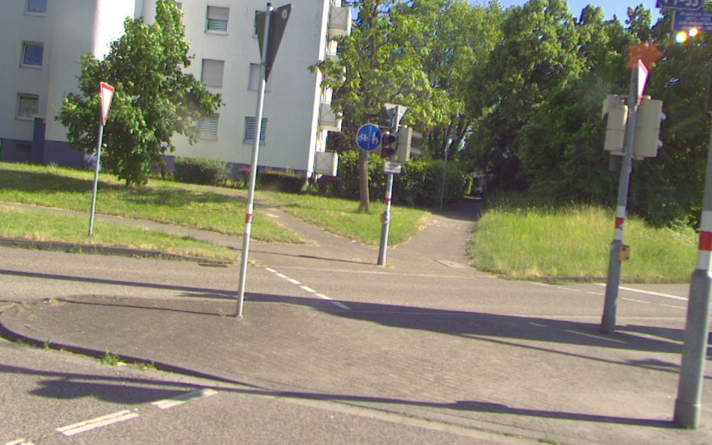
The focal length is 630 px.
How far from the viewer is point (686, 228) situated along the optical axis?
106 feet

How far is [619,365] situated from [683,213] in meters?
27.0

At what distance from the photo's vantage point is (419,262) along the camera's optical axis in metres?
15.6

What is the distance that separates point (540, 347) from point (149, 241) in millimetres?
8120

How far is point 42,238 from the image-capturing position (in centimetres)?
1101

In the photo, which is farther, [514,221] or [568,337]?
[514,221]

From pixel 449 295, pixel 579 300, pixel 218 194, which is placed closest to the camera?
pixel 449 295

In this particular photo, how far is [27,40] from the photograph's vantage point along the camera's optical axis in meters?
33.7

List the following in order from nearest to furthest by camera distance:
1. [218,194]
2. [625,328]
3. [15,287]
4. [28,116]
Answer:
[15,287]
[625,328]
[218,194]
[28,116]

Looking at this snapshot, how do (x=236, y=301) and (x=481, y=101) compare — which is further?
(x=481, y=101)

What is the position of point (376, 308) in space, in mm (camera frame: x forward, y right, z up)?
(8500, 273, -1120)

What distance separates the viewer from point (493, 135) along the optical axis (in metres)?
48.1

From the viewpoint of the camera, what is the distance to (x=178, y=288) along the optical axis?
838 cm

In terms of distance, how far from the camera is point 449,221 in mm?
25156

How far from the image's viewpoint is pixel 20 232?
1110 centimetres

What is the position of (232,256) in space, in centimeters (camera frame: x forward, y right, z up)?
(1218, -240, -63)

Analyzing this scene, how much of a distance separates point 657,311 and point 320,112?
1081 inches

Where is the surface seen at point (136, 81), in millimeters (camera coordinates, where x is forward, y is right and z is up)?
(21748, -7710, 4766)

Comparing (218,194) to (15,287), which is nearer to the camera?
(15,287)

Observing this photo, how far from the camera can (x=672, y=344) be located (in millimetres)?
8314

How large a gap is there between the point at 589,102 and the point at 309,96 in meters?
14.1

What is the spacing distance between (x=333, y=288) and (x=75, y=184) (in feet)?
49.8

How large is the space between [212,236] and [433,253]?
6040mm
